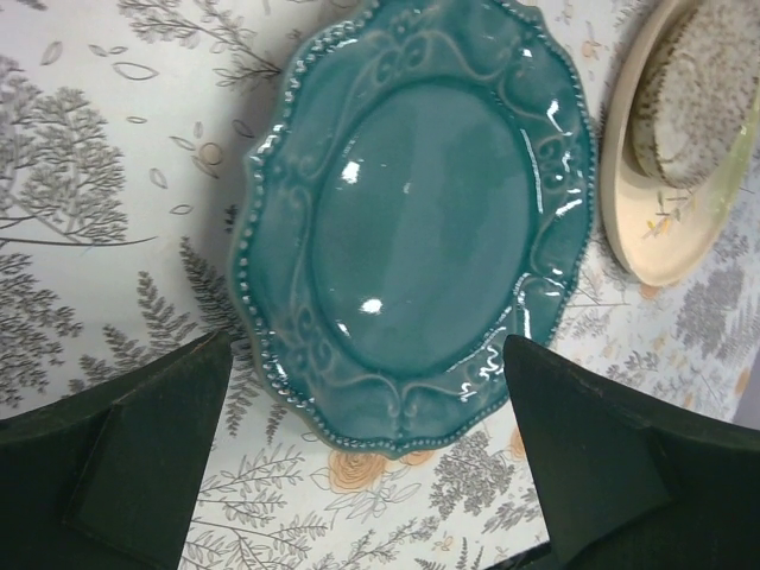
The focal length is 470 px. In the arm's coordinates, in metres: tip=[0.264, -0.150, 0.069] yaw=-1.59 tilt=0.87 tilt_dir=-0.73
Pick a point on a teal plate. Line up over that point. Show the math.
Teal plate: pixel (412, 230)
Spot straight below the gripper: (310, 317)
Offset right in the image ~ 0.056 m
Offset up in the image ~ 0.027 m
Image right, in the arm's axes = (cos(yaw), sin(yaw)) = (cos(-1.59), sin(-1.59)) = (-0.019, -1.000)
Image up, in the arm's axes = (-sin(yaw), cos(yaw)) = (1.000, -0.019)
Move = offset right * image right + offset up * image up = 0.056 * (-0.019, -1.000) + 0.027 * (1.000, -0.019) = (0.026, -0.057) m
Target = tip + move = (0.264, -0.150) + (0.026, -0.057) = (0.290, -0.207) m
Length of the move = sqrt(0.026**2 + (-0.057)**2) = 0.063 m
Lined up to begin with (within 0.02 m)? 0.063 >= 0.02, so no
